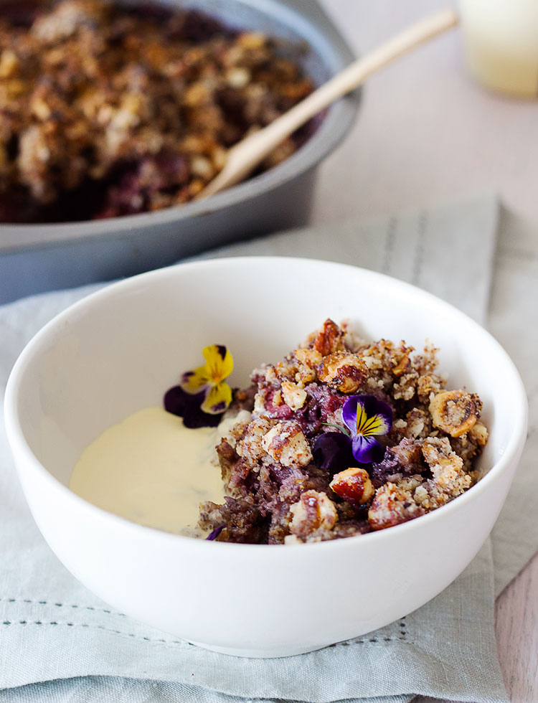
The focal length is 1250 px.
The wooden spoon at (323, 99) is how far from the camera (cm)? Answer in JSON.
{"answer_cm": 52.2}
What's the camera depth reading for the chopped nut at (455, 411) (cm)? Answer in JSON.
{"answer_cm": 35.1}
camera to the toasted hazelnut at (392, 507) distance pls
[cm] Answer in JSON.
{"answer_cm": 32.3}
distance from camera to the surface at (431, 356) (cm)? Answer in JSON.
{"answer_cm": 37.1}
